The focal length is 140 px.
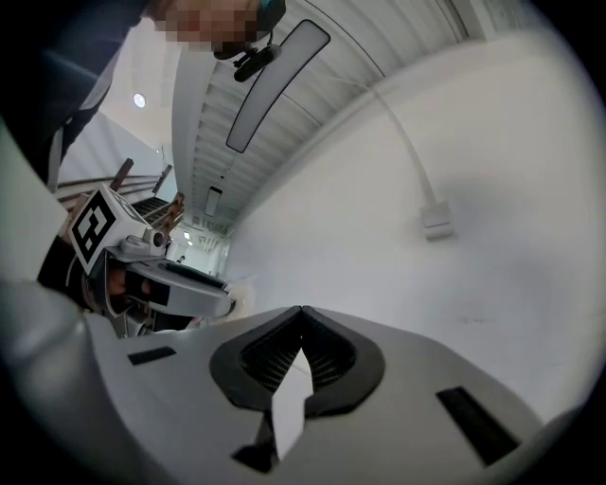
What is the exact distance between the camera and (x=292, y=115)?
1079 mm

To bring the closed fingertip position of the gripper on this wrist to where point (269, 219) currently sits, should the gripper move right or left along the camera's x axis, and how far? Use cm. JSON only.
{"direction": "left", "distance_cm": 29.4}

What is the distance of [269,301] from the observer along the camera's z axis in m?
0.873

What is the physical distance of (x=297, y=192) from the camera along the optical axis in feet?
3.295

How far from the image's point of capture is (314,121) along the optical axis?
1.131 meters

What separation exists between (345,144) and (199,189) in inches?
100.79

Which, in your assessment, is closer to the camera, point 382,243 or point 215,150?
point 382,243

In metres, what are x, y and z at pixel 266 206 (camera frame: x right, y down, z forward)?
(-0.379, -0.337, 1.482)

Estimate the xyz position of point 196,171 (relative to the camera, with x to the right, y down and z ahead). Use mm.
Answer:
(-1592, -1006, 1763)

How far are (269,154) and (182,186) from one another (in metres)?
1.597

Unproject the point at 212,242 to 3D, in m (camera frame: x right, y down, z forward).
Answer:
(-2.673, 0.099, 3.882)

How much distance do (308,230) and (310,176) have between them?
41.4cm

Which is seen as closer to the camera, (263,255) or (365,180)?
(365,180)

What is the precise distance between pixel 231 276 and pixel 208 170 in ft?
5.129

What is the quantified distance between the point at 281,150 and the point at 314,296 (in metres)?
1.550

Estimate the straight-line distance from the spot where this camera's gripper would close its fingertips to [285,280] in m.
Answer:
0.724

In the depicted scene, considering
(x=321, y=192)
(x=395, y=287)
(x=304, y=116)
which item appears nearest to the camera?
(x=395, y=287)

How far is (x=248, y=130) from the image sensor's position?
0.910m

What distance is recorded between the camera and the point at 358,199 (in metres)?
0.553

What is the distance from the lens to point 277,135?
1.296 metres

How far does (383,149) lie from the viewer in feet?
1.656

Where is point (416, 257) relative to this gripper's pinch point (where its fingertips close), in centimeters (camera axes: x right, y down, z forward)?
(32.0, -0.2, 22.7)

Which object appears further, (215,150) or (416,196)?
(215,150)

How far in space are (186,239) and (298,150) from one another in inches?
172.61

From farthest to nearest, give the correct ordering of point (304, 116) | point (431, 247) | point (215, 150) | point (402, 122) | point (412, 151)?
point (215, 150), point (304, 116), point (402, 122), point (412, 151), point (431, 247)

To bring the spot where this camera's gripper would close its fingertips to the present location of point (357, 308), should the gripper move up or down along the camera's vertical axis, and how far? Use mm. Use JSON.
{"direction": "down", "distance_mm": 174}

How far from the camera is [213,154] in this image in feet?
4.942
